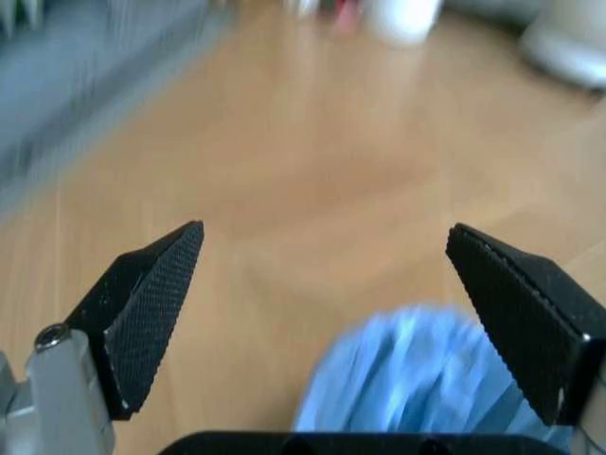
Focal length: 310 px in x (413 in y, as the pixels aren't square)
Q: How far away does the point at 252,118 sit from the point where this was shot? Round it.
A: 74cm
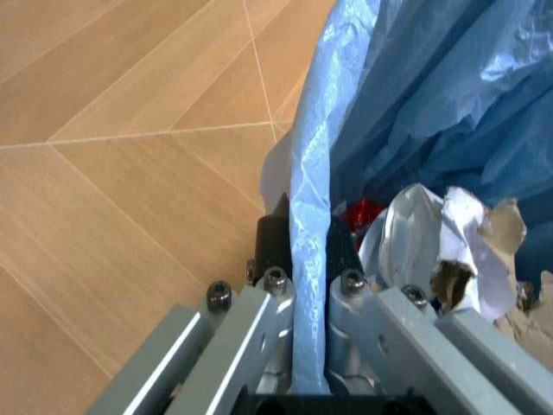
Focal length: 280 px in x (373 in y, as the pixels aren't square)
Q: How far away does the point at 19,124 sit from the point where this was shot? Round it.
A: 48cm
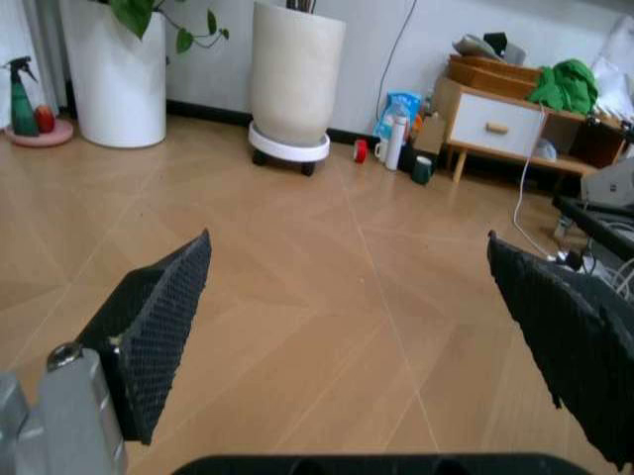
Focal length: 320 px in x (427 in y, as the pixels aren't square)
Q: How far away does the point at 166,154 sit from the point where this was shot? Round it.
A: 136cm
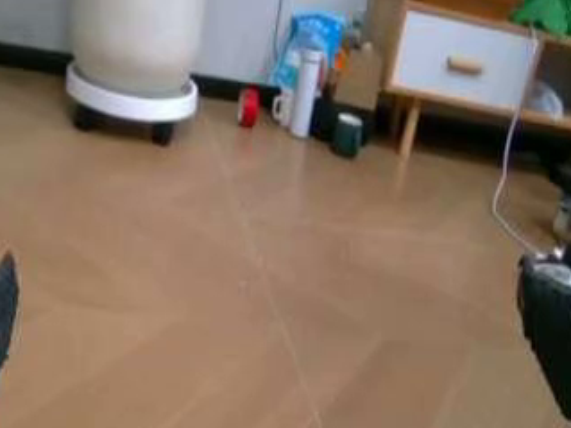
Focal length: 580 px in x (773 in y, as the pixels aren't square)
Q: How far away does the point at 70,226 sit from the point where this was shot? Round it.
A: 114cm
